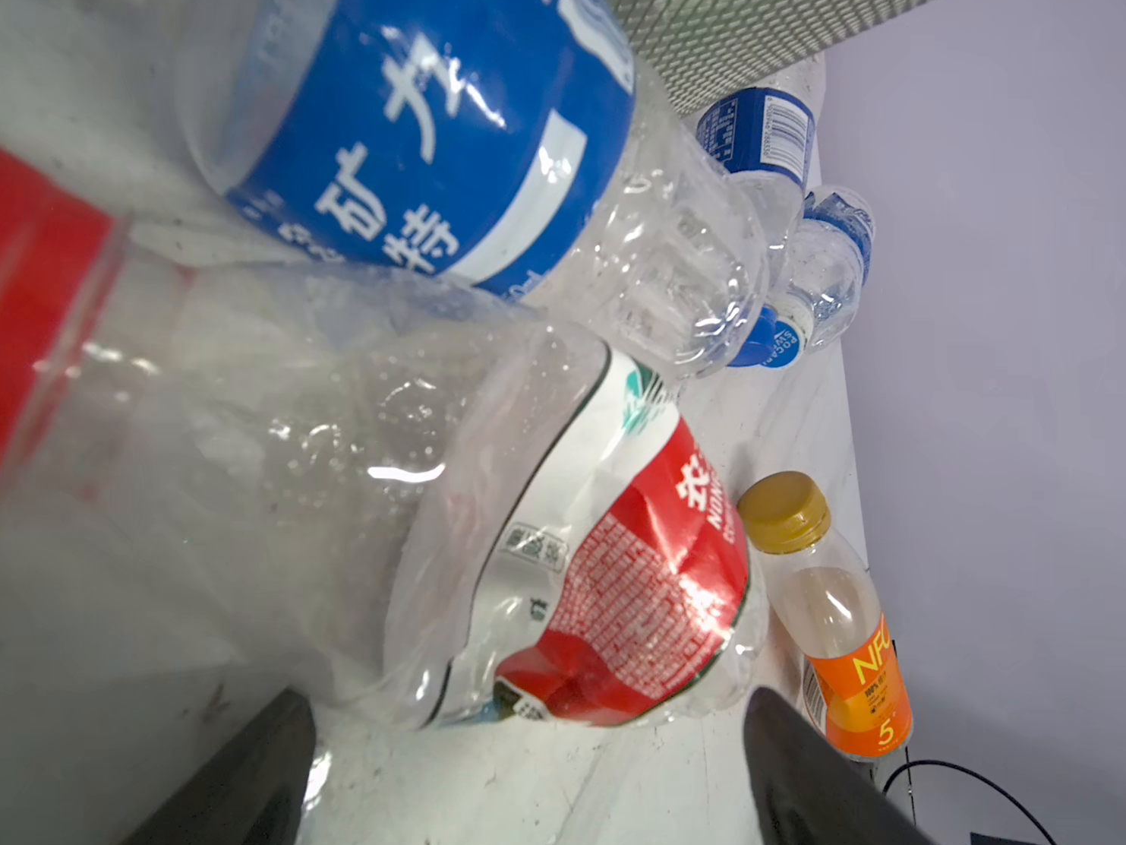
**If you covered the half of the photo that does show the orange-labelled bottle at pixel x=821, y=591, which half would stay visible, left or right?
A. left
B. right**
A.

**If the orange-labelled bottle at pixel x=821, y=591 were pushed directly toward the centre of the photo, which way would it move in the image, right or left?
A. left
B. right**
A.

